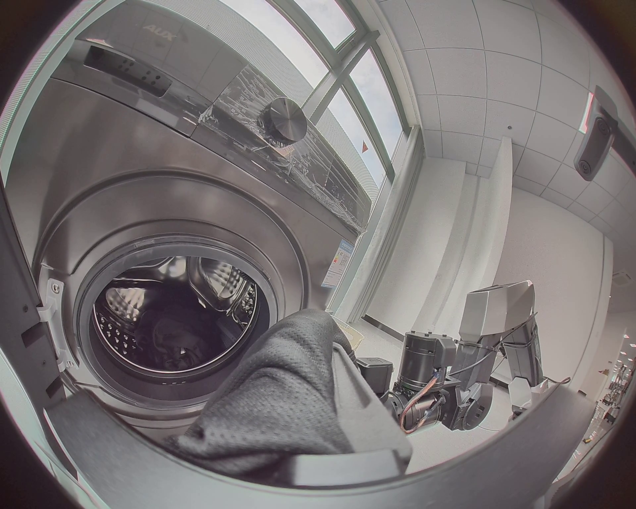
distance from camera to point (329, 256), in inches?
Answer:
Roughly 13.6 inches
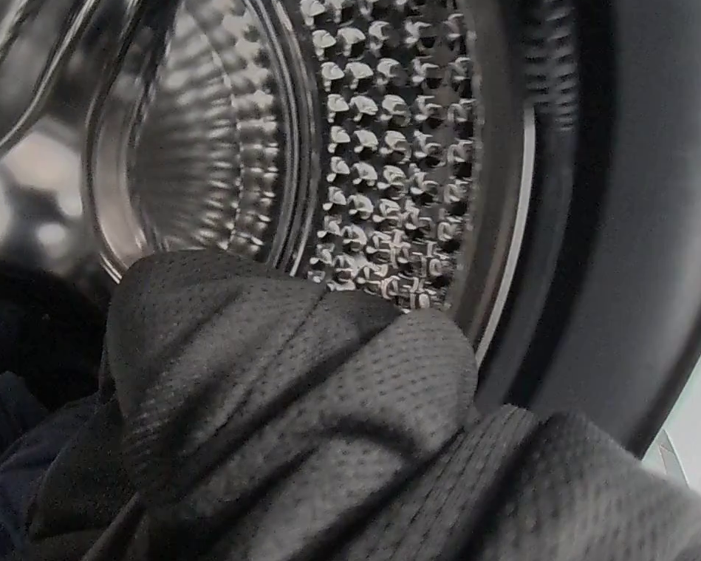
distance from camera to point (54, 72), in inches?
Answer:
Roughly 6.0 inches
